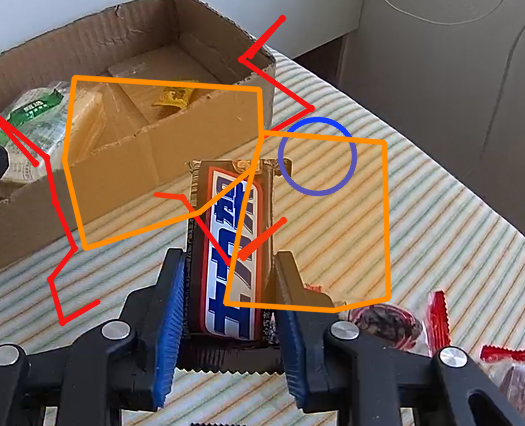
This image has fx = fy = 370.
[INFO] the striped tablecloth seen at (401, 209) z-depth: 0.241 meters
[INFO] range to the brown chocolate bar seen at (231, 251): 0.112 meters
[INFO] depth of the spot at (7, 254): 0.192 meters
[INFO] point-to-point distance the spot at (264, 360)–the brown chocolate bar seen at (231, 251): 0.037 meters
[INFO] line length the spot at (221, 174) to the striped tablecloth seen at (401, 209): 0.163 meters
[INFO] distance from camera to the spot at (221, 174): 0.120 meters
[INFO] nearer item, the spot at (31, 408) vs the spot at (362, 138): the spot at (31, 408)
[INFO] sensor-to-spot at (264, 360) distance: 0.110 meters
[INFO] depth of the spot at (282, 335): 0.095 meters
